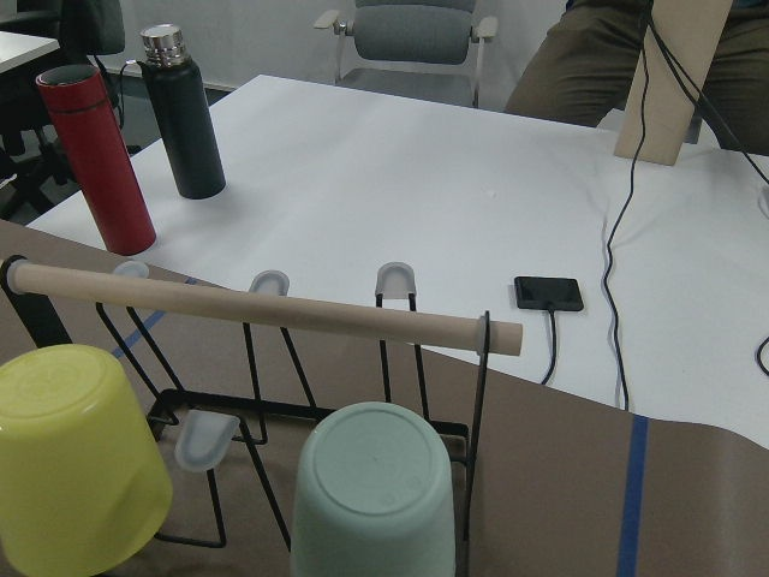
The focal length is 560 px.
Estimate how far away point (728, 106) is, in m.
1.028
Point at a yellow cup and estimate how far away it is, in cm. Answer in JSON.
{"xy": [76, 470], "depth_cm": 22.7}
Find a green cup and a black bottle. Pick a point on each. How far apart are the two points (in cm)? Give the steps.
Green cup: at (375, 493), depth ≈ 19.9 cm
Black bottle: at (184, 114), depth ≈ 74.0 cm
Gap across the image ≈ 40.3 cm
Depth gap = 74.0 − 19.9 = 54.1 cm
Total distance = √(gap across the image² + depth gap²) = √(40.3² + 54.1²) = 67.5 cm
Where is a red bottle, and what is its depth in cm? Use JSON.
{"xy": [95, 158], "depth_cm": 62.7}
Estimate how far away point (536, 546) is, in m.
0.339
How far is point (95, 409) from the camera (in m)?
0.226
